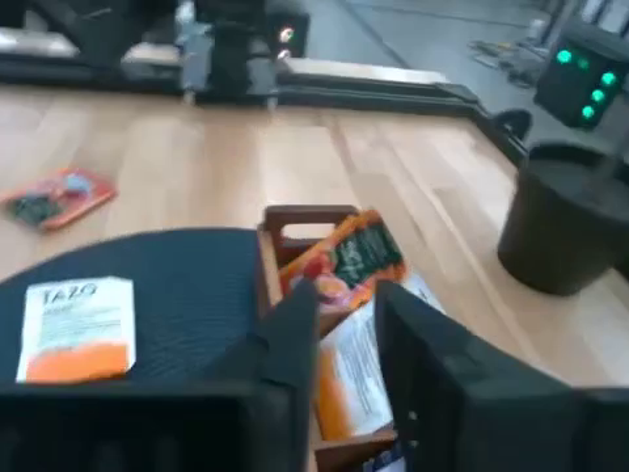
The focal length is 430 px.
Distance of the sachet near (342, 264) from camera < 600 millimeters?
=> yes
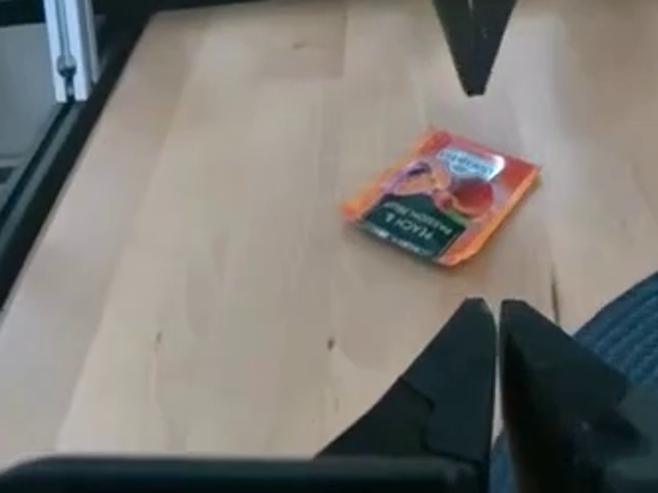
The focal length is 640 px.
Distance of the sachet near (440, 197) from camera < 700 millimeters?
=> yes
